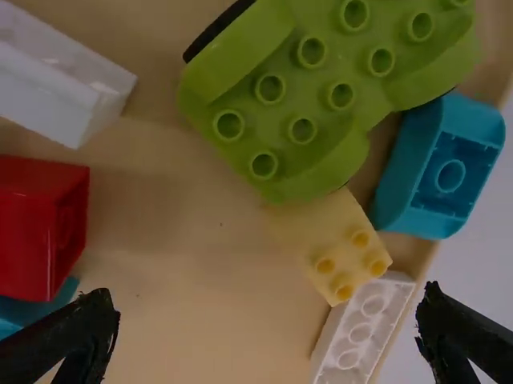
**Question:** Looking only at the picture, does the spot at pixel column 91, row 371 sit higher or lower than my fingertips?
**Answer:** In the picture, the spot at pixel column 91, row 371 appears lower than the fingertips.

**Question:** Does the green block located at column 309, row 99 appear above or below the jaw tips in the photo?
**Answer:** In the photo, the green block located at column 309, row 99 is above the jaw tips.

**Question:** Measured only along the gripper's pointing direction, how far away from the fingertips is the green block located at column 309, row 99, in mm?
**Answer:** Estimated 30 mm.

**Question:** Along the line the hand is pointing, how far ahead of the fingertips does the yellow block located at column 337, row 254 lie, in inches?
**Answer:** It's 1.1 in.

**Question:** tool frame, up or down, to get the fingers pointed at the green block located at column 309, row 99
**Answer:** It's up.

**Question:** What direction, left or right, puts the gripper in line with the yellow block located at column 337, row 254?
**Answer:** Hmm, right.

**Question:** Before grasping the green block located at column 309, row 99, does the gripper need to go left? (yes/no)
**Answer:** No

